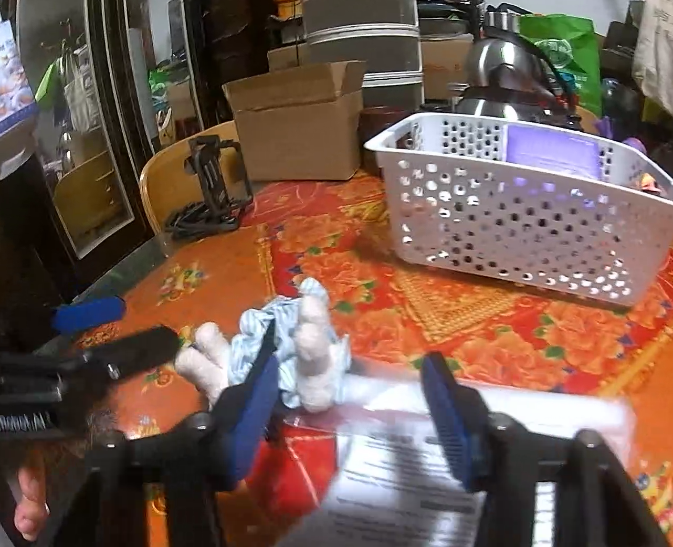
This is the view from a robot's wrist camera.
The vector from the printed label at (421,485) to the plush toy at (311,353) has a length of 86 millimetres.
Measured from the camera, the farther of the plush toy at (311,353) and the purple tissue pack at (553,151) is the purple tissue pack.
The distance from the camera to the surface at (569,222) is 196 millimetres.
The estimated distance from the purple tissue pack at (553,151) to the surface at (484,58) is 191 millimetres.
